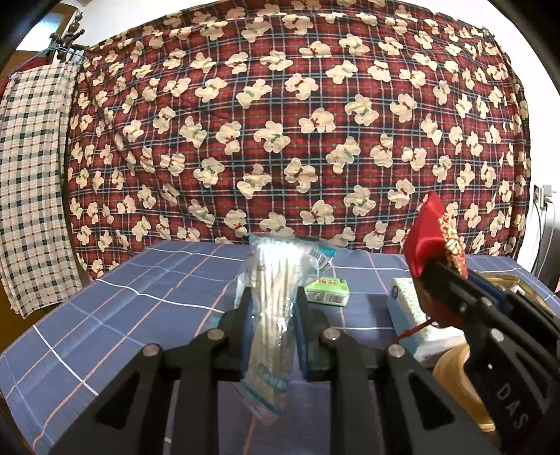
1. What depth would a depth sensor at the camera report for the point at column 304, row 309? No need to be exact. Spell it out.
Ten centimetres.
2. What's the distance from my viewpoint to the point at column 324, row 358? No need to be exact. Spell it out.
Seven centimetres.
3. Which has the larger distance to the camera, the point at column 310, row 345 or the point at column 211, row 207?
The point at column 211, row 207.
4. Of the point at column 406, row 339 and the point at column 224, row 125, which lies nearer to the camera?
The point at column 406, row 339.
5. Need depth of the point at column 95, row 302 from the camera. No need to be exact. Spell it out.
Twenty-five centimetres.
